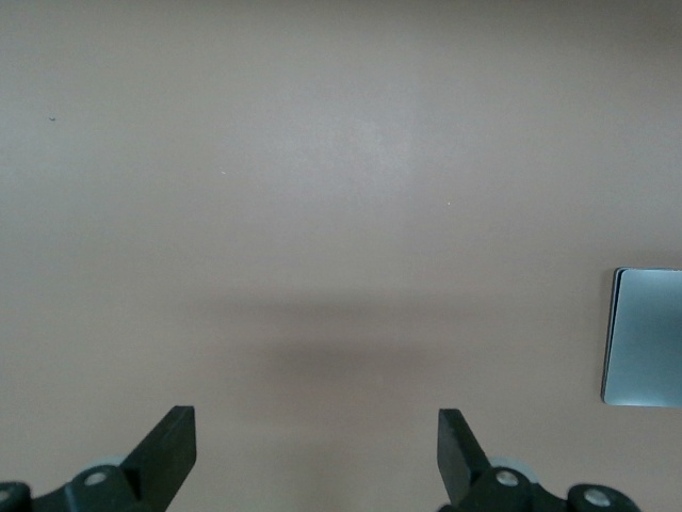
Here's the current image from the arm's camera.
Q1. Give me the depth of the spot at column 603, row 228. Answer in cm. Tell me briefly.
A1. Close to 59.6 cm.

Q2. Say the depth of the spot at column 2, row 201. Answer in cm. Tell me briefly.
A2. Around 60.7 cm.

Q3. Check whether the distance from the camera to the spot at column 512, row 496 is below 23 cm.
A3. Yes.

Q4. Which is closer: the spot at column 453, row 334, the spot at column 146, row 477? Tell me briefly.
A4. Should be the spot at column 146, row 477.

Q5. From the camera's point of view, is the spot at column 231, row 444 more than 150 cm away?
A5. No.

